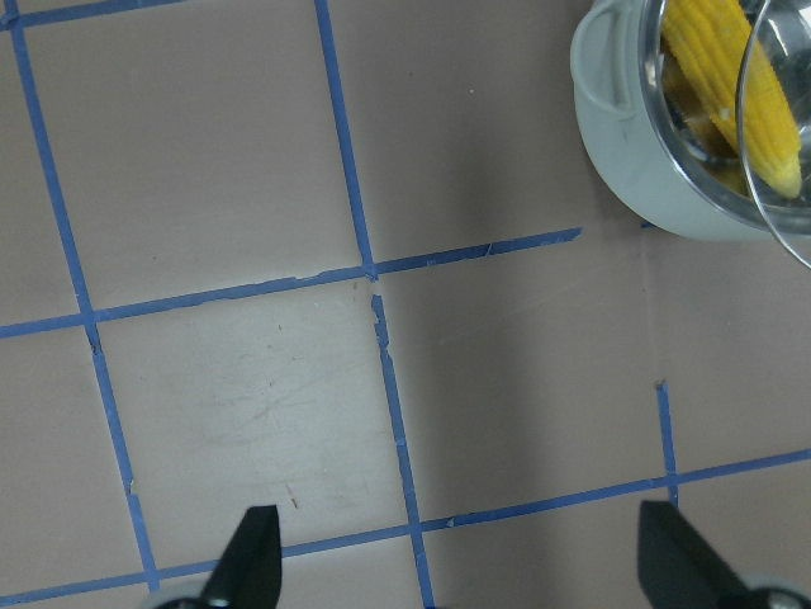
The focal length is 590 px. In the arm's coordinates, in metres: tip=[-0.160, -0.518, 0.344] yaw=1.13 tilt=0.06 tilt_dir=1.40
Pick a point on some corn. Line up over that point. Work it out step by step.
Corn: pixel (705, 32)
Going straight down, the gripper lands at: (401, 334)
Offset right in the picture: about 0.205 m
Offset up in the picture: about 0.215 m
Picture right, in the arm's axes = (cos(yaw), sin(yaw)) = (cos(1.13), sin(1.13)) = (0.427, 0.904)
Picture up, in the arm's axes = (-sin(yaw), cos(yaw)) = (-0.904, 0.427)
Move = offset right * picture right + offset up * picture up = 0.205 * (0.427, 0.904) + 0.215 * (-0.904, 0.427) = (-0.107, 0.277) m
New position = tip + move = (-0.160, -0.518) + (-0.107, 0.277) = (-0.267, -0.241) m
Distance to move = sqrt((-0.107)^2 + 0.277^2) = 0.297 m
Lined up already (within 0.02 m)? 0.297 >= 0.02, so no
